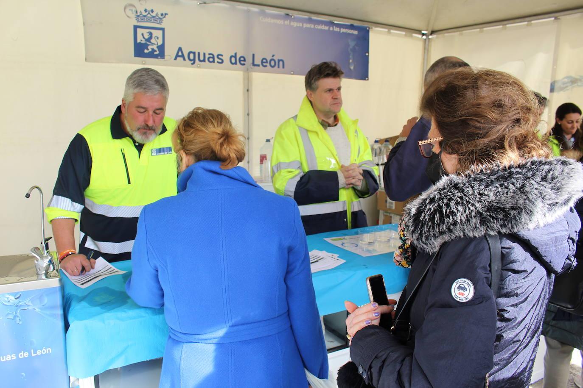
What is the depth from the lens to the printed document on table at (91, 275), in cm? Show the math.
Edges: (62, 269), (125, 272)
True size parallel to the image plane ≈ 29.0 cm
Size in the image = √((125 - 62)² + (272 - 269)²) = 63 px
Focal length ≈ 400 px
Depth = focal length · true size / size in the image = 400 · 29.0 / 63 = 184.1 cm
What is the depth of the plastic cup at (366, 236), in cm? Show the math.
Edges: (367, 227), (367, 245)
True size parallel to the image plane ≈ 10.3 cm
Size in the image = 245 - 227 = 18 px
Depth = focal length · true size / size in the image = 400 · 10.3 / 18 = 228.9 cm
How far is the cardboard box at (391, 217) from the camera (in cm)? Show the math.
Edges: (378, 217), (400, 219)
True size parallel to the image plane ≈ 28.5 cm
Size in the image = √((400 - 378)² + (219 - 217)²) = 22 px
Depth = focal length · true size / size in the image = 400 · 28.5 / 22 = 518.2 cm
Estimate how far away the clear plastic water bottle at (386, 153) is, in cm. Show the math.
Edges: (390, 143), (381, 162)
True size parallel to the image plane ≈ 26.4 cm
Size in the image = √((390 - 381)² + (162 - 143)²) = 21 px
Depth = focal length · true size / size in the image = 400 · 26.4 / 21 = 502.9 cm
